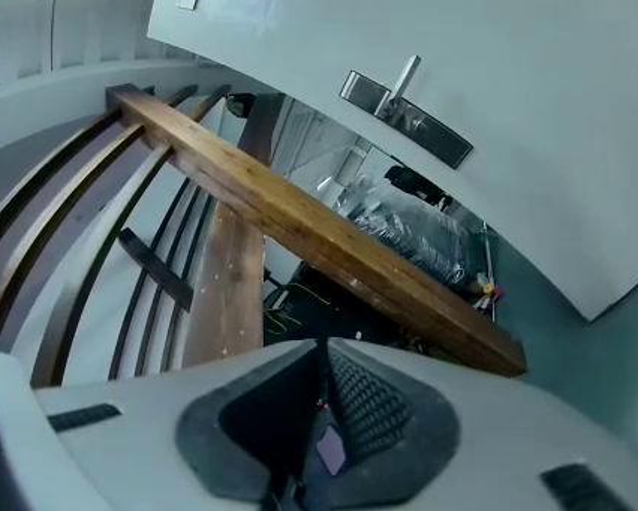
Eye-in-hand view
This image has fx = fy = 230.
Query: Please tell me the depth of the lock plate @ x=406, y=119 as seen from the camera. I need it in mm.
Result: 457
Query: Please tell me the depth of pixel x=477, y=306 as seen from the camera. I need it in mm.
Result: 1137
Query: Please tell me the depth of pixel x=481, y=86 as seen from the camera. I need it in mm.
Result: 349
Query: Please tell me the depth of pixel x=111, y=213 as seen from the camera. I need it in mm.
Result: 493
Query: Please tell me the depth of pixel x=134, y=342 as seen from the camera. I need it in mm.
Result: 1457
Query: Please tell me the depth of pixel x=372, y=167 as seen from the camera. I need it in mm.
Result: 4646
